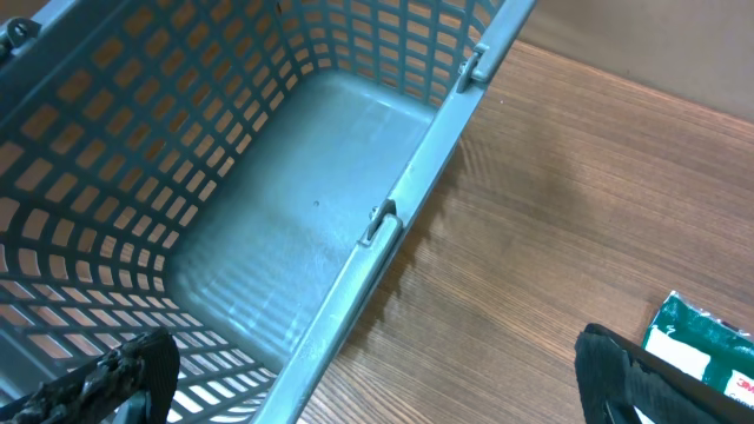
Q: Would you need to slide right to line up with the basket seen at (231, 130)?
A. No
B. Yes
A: A
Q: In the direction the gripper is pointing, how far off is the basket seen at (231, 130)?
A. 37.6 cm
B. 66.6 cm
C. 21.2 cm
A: A
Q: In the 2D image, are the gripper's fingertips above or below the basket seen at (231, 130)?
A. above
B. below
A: B
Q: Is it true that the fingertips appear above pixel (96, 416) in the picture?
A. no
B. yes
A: B
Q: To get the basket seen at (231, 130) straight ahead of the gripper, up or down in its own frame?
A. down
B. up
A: A
